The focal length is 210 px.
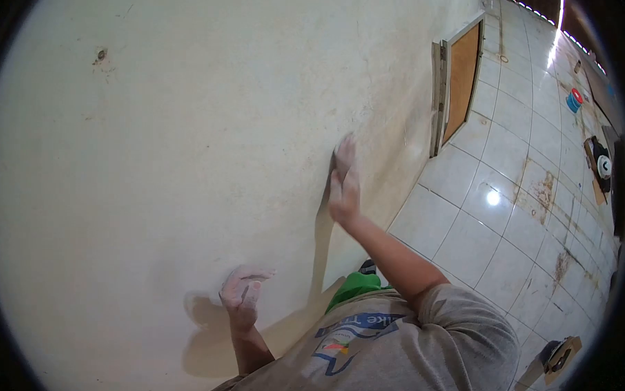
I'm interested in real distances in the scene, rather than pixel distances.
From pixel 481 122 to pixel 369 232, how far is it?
1.43 meters

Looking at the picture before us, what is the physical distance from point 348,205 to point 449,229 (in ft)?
3.56

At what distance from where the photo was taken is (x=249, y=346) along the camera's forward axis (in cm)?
33.1

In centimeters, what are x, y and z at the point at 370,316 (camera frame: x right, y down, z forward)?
(11.8, 24.5, 36.8)

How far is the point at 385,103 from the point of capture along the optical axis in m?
0.45

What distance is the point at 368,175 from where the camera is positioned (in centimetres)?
59.1

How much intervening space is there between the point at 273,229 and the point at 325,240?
246mm

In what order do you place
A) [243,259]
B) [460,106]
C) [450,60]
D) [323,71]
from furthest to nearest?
[460,106], [450,60], [243,259], [323,71]

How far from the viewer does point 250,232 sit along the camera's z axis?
0.33 metres

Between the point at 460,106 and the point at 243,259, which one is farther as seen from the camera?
the point at 460,106

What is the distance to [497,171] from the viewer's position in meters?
1.03

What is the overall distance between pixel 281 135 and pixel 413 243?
48.42 inches

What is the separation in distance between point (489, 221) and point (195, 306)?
1.52m

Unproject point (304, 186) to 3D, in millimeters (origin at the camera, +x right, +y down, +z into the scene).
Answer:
(-15, -16, 375)

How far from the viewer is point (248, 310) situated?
0.999ft

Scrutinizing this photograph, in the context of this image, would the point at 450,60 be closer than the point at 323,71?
No

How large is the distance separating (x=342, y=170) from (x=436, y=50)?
60.0 centimetres

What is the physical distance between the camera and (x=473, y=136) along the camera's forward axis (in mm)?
1121

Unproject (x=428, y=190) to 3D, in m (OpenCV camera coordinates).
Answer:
(0.753, -0.029, 1.234)

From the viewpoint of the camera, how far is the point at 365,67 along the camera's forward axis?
328 millimetres

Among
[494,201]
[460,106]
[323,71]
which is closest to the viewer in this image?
[323,71]

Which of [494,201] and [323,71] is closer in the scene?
[323,71]

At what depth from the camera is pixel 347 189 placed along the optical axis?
0.41 m
